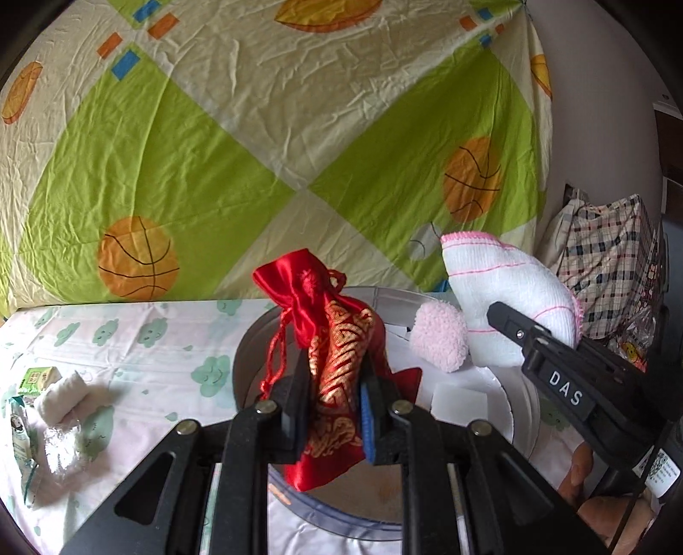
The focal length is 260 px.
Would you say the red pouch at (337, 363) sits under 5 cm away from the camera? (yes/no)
no
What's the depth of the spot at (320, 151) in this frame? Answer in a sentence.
Seen from the camera, the spot at (320, 151) lies at a depth of 29.9 cm.
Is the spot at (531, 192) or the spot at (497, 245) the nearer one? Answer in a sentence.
Measured from the camera, the closer of the spot at (531, 192) and the spot at (497, 245) is the spot at (497, 245).
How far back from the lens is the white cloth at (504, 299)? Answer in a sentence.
From the lens, the white cloth at (504, 299) is about 15.2 cm away.
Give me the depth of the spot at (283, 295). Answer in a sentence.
The distance between the lens and the spot at (283, 295) is 12.6 cm.
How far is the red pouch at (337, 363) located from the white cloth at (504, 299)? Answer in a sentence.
The estimated distance from the white cloth at (504, 299) to the red pouch at (337, 363) is 13.1 cm.
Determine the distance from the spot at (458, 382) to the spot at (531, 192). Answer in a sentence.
The direct distance between the spot at (458, 382) and the spot at (531, 192) works out to 40.7 cm.
